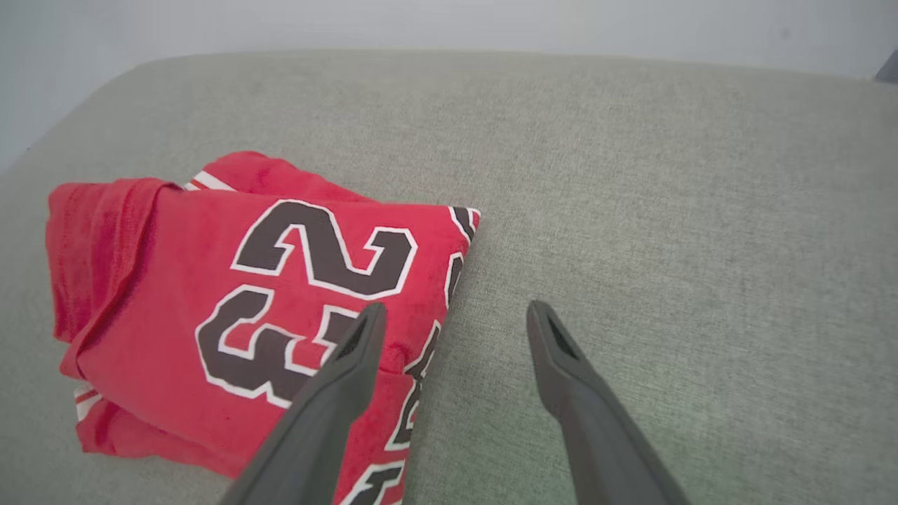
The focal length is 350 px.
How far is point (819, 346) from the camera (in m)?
0.136
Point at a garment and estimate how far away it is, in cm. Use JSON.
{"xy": [216, 281], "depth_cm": 15.4}
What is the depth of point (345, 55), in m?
0.357
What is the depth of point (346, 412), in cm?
7.7
